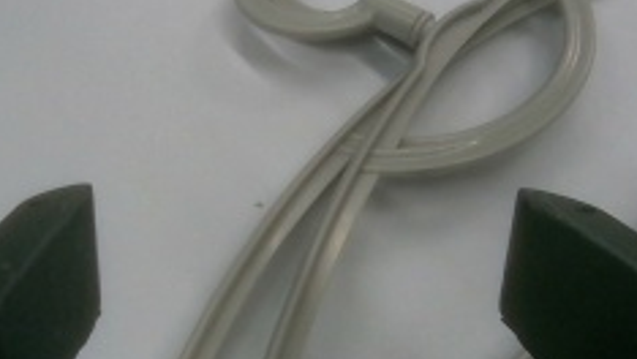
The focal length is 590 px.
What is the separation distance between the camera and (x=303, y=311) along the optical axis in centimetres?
17.8

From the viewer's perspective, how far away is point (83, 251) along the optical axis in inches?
3.48

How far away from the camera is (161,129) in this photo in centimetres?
21.8

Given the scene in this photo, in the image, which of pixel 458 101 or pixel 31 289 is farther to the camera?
pixel 458 101

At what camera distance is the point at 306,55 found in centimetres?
23.7

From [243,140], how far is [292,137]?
0.018 meters

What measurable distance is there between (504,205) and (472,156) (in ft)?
0.065

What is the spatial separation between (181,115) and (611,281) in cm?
17.0

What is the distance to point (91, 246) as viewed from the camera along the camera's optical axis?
91mm

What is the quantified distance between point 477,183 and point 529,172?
1.9cm

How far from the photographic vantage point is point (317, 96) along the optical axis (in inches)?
8.94

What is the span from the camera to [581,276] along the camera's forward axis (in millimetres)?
87

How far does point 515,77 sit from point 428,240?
78mm

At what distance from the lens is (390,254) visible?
0.644ft

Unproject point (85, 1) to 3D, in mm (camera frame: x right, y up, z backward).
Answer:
(-102, 79, -250)

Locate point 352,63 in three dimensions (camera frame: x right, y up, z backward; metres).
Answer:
(0.013, 0.045, -0.235)

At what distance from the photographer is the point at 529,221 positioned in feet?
0.324

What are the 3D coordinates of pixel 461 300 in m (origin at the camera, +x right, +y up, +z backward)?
(0.043, -0.037, -0.189)

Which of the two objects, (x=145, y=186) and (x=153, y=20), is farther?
(x=153, y=20)

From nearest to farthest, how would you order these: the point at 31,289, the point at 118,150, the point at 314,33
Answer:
1. the point at 31,289
2. the point at 118,150
3. the point at 314,33

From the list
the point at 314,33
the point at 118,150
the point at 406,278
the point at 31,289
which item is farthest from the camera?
the point at 314,33

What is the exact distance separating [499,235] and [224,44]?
127mm

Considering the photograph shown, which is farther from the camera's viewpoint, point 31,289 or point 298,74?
point 298,74
